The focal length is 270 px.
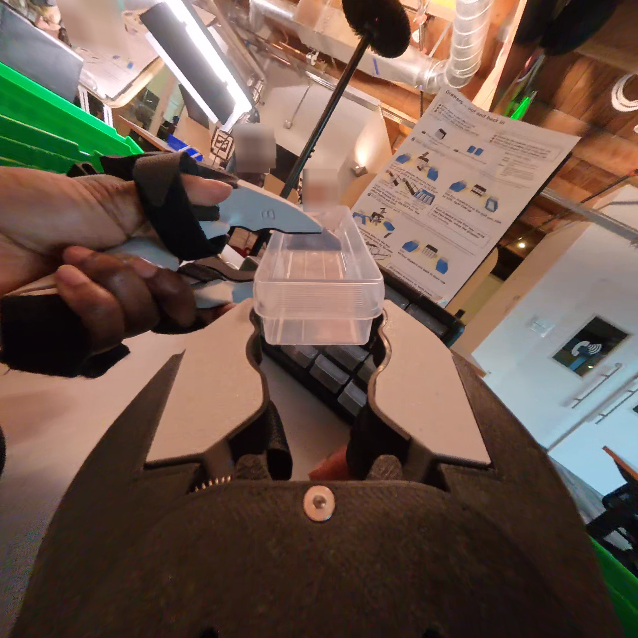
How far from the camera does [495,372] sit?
4156 mm

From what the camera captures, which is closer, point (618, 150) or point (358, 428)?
point (358, 428)

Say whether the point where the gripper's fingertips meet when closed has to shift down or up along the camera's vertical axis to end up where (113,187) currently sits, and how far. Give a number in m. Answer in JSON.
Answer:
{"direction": "up", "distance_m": 0.056}

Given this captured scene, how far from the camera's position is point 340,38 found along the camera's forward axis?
2963mm

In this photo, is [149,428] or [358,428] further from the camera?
[358,428]

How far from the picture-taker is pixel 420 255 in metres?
0.542

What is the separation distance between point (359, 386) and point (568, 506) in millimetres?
345

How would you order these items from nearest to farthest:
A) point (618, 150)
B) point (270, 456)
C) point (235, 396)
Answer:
1. point (235, 396)
2. point (270, 456)
3. point (618, 150)

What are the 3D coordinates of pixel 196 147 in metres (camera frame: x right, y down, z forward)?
(-1.243, -1.742, 2.717)

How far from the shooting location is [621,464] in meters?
1.742

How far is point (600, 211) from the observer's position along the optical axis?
3.656m

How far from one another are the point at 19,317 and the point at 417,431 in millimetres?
154

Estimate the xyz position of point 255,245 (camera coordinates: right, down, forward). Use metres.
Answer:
(-0.336, -0.387, 1.413)

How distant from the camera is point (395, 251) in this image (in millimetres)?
554

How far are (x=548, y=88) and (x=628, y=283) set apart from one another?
2.640m

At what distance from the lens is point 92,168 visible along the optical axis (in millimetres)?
159

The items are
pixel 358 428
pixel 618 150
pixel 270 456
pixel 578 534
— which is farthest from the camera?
pixel 618 150

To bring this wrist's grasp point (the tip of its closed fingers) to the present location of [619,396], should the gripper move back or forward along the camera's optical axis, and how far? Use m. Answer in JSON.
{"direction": "forward", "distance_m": 3.494}

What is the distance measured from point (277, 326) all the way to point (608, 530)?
2718 mm

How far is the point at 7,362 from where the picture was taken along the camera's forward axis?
0.361 ft

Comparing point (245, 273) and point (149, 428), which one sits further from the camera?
point (245, 273)

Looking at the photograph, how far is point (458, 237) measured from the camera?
1.728ft

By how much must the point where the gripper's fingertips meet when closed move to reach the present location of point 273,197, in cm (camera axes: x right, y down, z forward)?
(-2.7, -6.4, 1.5)

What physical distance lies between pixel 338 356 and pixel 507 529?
0.352 meters

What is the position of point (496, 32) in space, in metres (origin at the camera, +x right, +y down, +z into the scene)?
(1.551, -2.510, 2.342)

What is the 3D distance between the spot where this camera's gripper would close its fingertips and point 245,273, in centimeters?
7.7

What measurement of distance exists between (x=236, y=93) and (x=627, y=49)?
3.208 m
